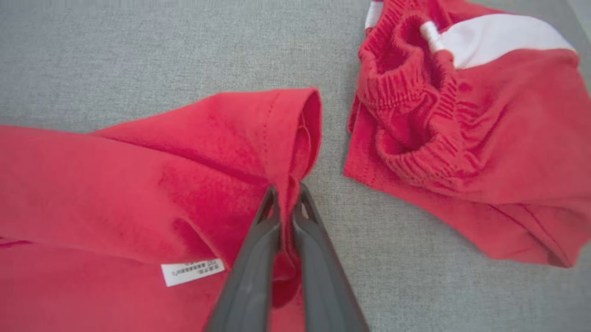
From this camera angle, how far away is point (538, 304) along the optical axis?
12.9cm

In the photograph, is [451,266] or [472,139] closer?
[472,139]

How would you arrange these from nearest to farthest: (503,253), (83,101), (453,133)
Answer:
(453,133)
(503,253)
(83,101)

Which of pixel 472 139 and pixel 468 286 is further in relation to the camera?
pixel 468 286

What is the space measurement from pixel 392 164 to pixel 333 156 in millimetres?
44

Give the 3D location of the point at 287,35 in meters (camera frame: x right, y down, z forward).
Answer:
(-0.005, -0.097, 0.170)

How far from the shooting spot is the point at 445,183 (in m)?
0.098

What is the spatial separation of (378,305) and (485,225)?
73 millimetres

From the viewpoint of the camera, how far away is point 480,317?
0.125 m

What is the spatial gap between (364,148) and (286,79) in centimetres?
7.4

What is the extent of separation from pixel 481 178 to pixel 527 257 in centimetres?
7.7

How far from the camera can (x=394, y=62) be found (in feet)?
0.371

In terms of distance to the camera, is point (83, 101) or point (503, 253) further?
point (83, 101)

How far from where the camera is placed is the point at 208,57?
6.41 inches

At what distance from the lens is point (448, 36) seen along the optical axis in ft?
0.418

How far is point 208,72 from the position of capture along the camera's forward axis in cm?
15.9

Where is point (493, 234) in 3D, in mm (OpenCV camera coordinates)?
(109, 38, 120)

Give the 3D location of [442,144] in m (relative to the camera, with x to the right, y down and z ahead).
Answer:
(0.061, -0.009, 0.093)

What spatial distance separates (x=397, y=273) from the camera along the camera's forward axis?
0.129 metres

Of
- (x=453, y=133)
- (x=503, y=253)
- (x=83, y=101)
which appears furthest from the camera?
(x=83, y=101)

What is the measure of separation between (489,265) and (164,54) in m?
0.257

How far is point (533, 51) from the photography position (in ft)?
0.406

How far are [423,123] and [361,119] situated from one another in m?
0.033
